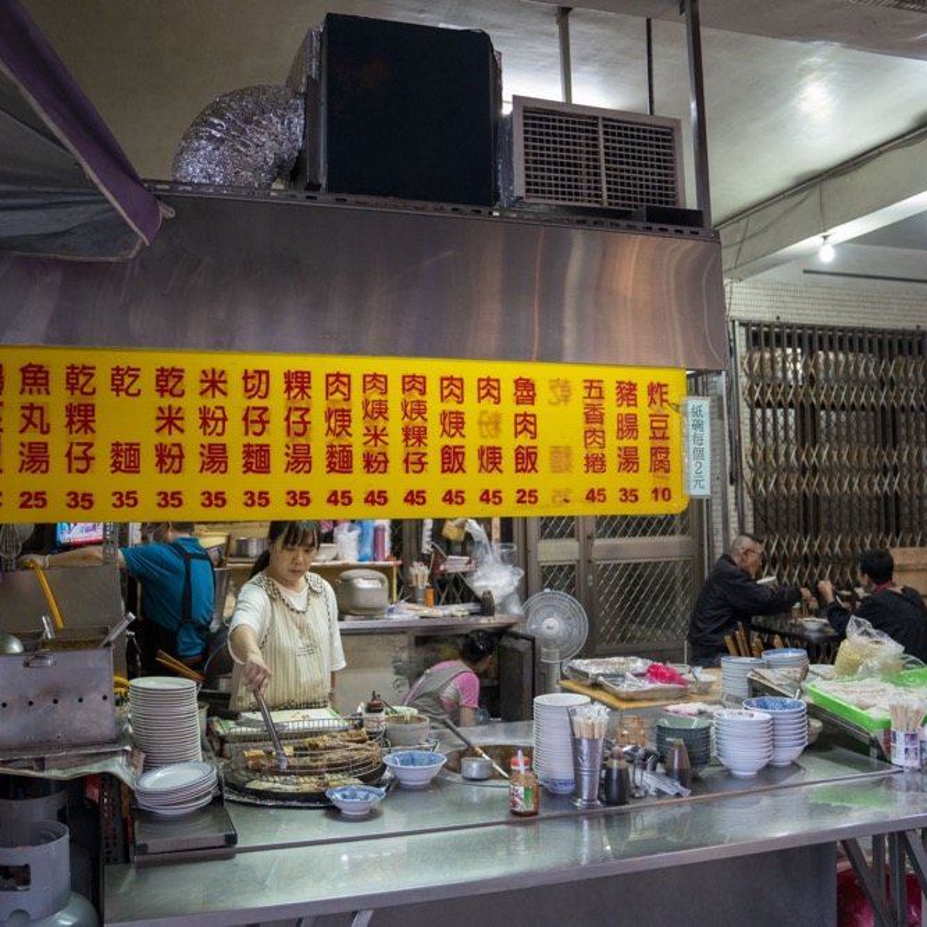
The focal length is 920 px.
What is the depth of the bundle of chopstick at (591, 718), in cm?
280.1
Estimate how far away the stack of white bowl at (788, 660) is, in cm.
377.7
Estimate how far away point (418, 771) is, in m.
2.912
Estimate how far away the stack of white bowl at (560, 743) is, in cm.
288.7
